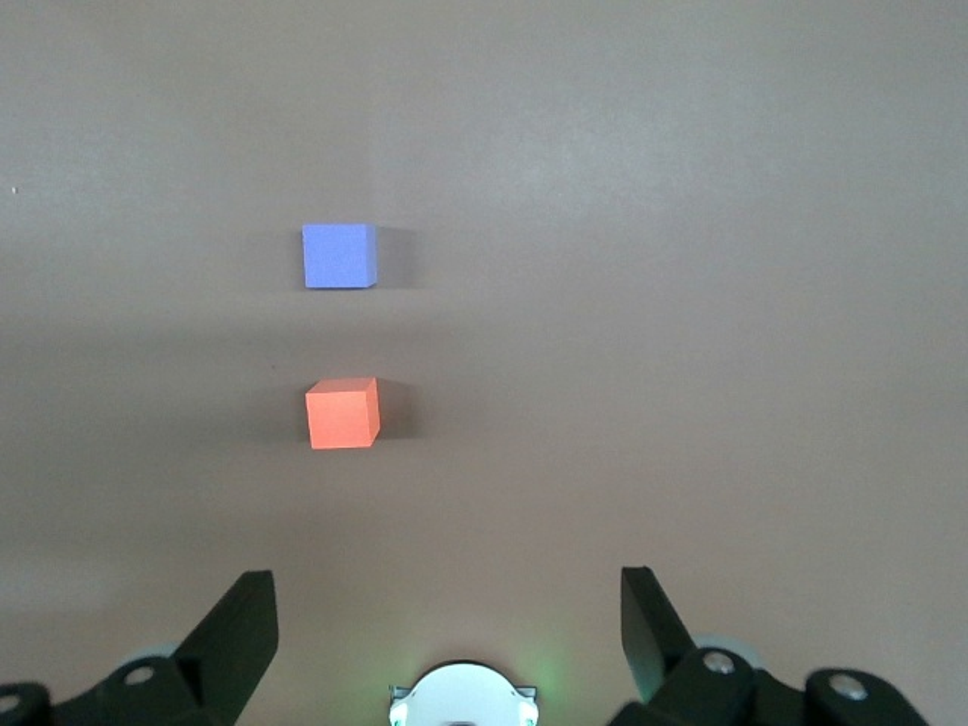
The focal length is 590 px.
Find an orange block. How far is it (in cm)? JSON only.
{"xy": [341, 404], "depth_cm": 59.7}
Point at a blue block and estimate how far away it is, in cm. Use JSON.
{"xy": [338, 250], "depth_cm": 56.6}
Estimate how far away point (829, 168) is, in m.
0.604
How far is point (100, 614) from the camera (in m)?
0.727
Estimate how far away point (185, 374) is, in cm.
65.5
